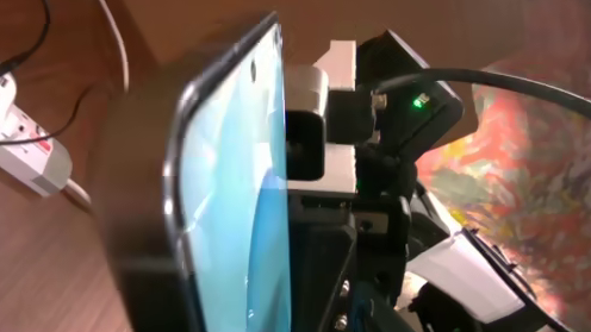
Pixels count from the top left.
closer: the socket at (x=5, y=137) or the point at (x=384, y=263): point at (x=384, y=263)
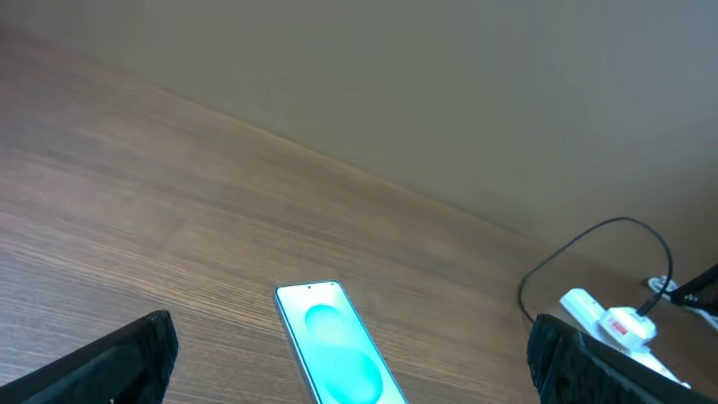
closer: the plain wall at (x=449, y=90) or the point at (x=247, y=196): point at (x=247, y=196)
